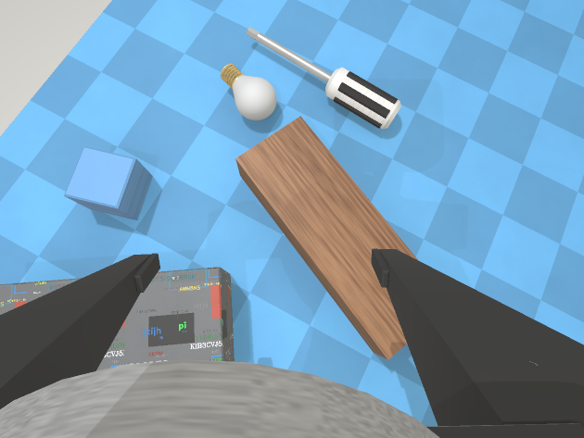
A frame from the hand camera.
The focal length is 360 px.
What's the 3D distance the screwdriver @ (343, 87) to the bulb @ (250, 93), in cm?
6.8 cm
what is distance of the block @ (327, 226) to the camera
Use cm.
22.6 cm
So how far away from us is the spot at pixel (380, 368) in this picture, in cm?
23.9 cm
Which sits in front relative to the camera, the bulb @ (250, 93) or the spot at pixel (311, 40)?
the bulb @ (250, 93)
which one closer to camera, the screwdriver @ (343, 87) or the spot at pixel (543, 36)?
the screwdriver @ (343, 87)
